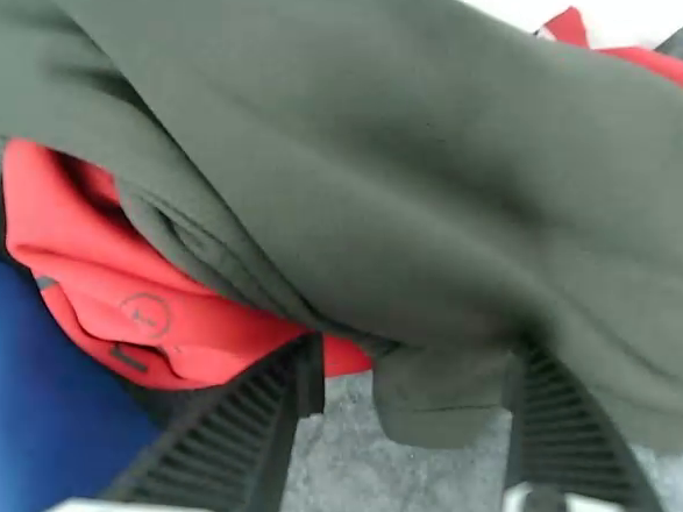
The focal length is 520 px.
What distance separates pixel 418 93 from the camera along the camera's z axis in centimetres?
11.8

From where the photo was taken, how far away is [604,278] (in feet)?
0.41

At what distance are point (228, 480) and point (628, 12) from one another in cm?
17.3

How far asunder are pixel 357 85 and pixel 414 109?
0.01m

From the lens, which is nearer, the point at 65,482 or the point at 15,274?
the point at 65,482

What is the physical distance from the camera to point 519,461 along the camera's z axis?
0.09 meters

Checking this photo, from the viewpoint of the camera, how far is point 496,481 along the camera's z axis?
0.591 ft

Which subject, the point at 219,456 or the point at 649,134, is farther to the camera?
the point at 649,134

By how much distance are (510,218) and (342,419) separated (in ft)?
0.31

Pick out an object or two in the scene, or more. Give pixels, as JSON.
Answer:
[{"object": "olive shirt", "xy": [446, 183]}, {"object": "red shirt", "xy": [108, 286]}]

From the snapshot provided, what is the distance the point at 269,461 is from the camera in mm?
94

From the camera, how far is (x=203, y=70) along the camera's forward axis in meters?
0.12

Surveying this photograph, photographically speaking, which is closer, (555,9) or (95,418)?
(95,418)

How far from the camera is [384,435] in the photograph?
0.585 feet

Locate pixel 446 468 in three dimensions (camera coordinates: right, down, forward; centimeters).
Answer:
(3.6, 7.3, 17.9)

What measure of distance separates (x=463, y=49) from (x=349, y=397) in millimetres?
114

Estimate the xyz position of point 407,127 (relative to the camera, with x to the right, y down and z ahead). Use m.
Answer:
(0.015, -0.029, 0.119)

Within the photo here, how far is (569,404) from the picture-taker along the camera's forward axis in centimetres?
10.1
